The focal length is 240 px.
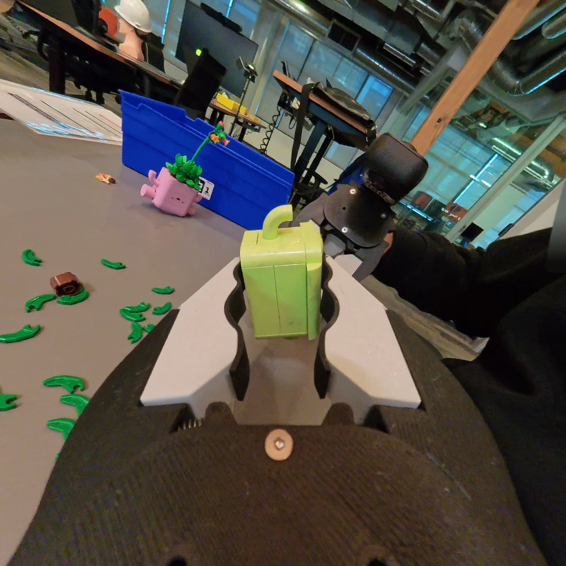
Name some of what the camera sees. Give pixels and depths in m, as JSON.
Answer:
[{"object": "lime-green lego pot block", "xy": [279, 285], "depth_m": 0.124}, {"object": "blue bin", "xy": [214, 159], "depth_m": 0.375}, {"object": "green plant", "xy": [174, 192], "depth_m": 0.323}]

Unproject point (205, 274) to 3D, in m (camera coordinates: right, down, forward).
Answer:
(-0.091, -0.010, 0.279)

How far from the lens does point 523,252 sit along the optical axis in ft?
0.995

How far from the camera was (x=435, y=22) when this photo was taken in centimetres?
311.3

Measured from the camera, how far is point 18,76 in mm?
2374

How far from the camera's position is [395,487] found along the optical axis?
4.4 centimetres

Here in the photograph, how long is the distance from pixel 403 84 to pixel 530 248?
6.281m

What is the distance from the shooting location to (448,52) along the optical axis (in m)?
3.149

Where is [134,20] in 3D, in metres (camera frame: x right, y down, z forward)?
(-1.225, -2.162, 1.956)

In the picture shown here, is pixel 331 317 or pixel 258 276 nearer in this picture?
pixel 331 317

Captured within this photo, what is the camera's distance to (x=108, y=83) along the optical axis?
1969mm

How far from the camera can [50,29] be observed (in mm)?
1527

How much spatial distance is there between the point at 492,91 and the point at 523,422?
4.493 m

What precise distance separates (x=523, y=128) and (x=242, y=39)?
16.474ft

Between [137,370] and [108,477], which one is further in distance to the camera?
[137,370]

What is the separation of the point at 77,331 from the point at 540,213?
3319mm

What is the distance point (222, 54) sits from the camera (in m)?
4.622
